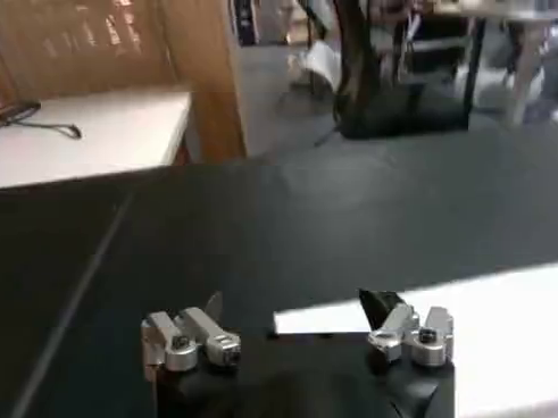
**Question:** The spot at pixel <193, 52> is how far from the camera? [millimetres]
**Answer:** 1094 millimetres

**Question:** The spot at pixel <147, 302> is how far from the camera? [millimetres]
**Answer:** 359 millimetres

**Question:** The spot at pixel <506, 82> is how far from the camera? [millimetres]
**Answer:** 2668 millimetres

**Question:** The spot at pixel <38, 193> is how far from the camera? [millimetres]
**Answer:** 582 millimetres

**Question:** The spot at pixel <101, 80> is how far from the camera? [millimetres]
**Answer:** 1241 millimetres

